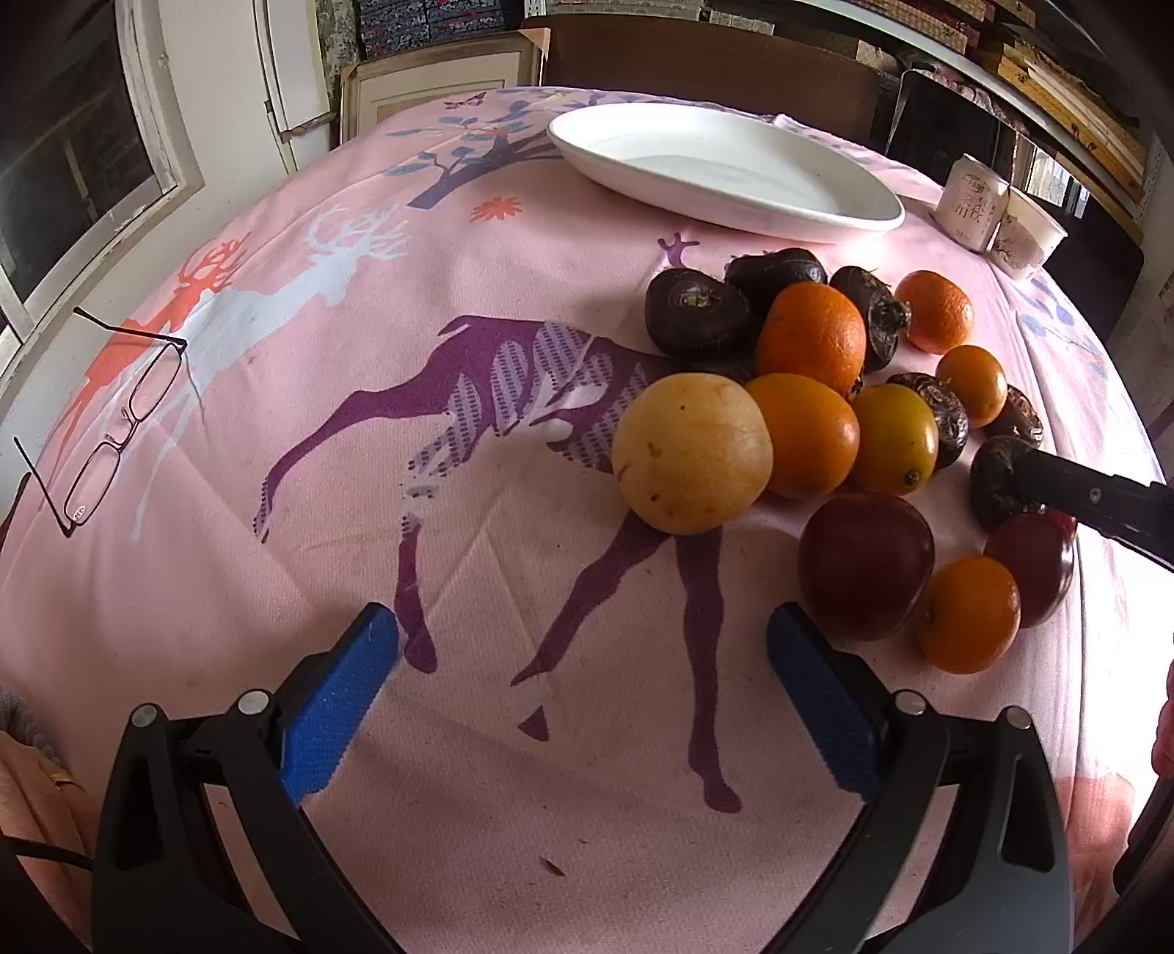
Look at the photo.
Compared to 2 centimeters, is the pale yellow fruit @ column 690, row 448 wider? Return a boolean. true
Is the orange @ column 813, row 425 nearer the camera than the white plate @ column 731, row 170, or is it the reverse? the orange
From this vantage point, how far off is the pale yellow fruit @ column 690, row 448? 4.0 inches
